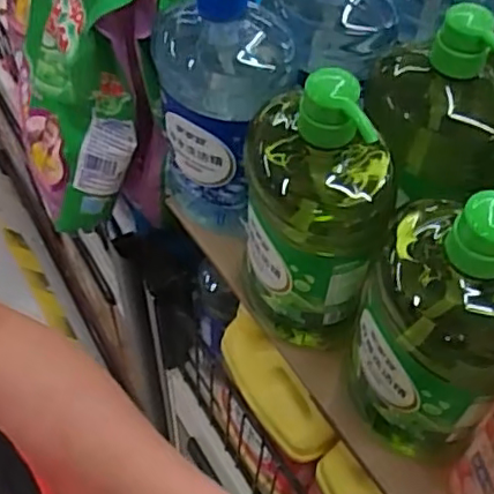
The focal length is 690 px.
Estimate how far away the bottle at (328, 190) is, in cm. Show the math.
Edge pixels: (322, 68), (317, 346)
Physical span ≈ 19.9 cm
Span in pixels = √((322 - 317)² + (346 - 68)²) = 278 px
Depth = focal length · physical span / span in pixels = 690 · 19.9 / 278 = 49.4 cm
